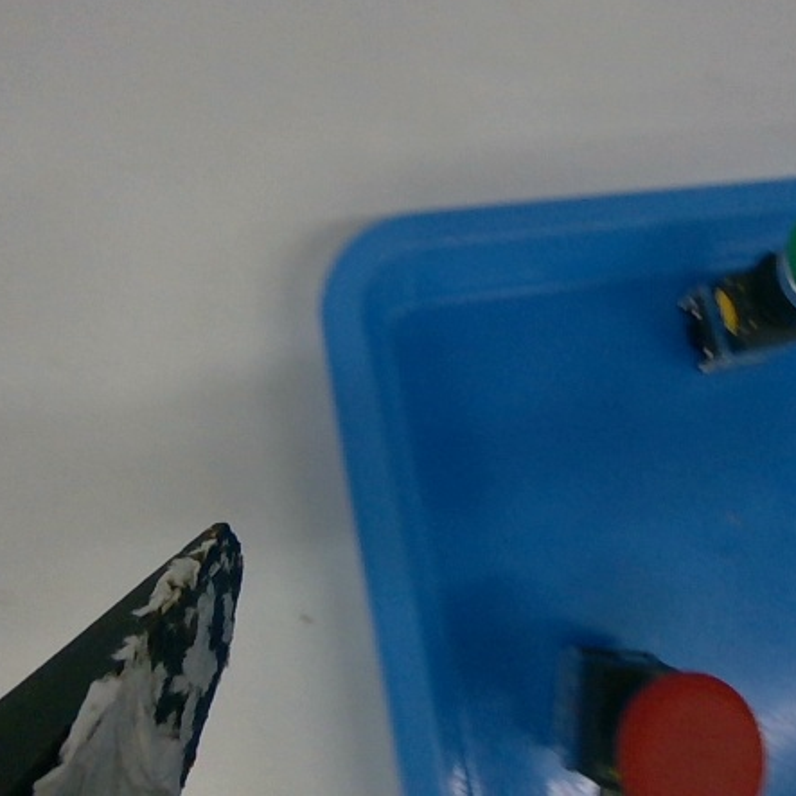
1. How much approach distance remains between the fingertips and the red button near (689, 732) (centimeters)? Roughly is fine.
3 cm along the approach axis.
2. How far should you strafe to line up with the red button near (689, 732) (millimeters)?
My estimate is 41 mm right.
